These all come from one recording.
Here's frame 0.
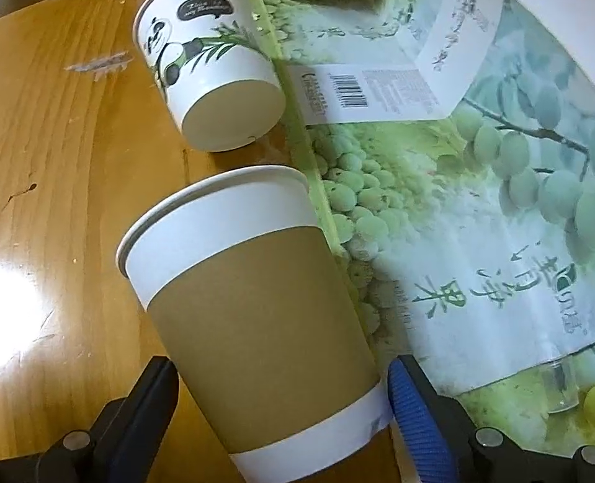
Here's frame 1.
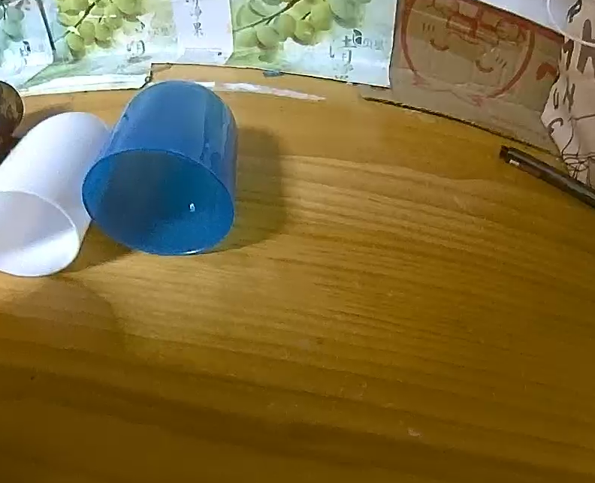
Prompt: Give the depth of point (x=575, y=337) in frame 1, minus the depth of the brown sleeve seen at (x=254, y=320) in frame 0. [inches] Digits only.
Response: 4.9

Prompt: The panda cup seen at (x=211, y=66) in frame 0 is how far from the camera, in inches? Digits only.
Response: 6.0

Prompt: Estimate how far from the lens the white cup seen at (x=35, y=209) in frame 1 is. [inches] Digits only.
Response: 7.4

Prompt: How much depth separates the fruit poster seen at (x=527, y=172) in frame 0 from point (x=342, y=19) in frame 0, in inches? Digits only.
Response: 4.2

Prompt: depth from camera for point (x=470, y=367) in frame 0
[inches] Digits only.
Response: 6.0

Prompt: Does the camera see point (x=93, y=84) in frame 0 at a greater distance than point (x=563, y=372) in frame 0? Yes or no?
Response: Yes.

